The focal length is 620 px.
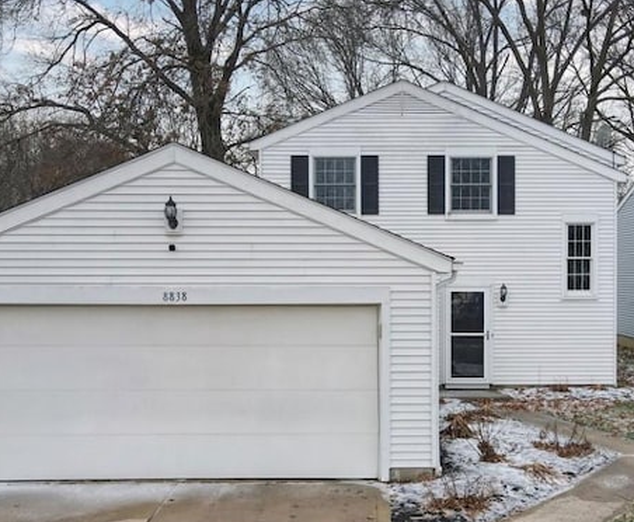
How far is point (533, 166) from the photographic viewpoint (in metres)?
12.6

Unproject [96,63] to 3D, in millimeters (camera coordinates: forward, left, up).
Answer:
(17938, 6364, 5675)

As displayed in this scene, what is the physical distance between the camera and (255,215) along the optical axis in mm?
7151

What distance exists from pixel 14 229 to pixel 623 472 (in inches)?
300

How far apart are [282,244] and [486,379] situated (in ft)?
23.0

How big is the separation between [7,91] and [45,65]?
131cm

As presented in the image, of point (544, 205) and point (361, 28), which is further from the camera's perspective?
point (361, 28)

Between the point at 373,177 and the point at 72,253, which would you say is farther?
the point at 373,177

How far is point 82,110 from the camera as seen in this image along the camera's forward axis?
57.9 ft

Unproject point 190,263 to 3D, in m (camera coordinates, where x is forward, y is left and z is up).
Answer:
(7.15, 1.47, -0.03)

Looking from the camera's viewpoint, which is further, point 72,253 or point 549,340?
point 549,340

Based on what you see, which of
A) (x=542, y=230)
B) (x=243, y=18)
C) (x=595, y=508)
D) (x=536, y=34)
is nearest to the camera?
(x=595, y=508)

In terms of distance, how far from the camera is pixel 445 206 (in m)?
12.6

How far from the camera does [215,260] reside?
7147mm

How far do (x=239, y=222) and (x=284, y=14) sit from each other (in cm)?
1388

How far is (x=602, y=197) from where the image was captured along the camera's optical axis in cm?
1255

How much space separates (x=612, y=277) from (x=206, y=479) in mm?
9443

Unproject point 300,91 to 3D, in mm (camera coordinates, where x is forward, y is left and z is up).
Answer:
(23462, 607, 6386)

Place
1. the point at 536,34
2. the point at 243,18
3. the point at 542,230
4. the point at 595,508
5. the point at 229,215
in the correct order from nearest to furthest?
the point at 595,508 → the point at 229,215 → the point at 542,230 → the point at 243,18 → the point at 536,34

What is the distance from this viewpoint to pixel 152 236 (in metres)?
7.14

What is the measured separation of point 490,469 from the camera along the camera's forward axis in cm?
721

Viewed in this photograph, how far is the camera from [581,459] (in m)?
7.64

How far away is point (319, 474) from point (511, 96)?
2380 cm
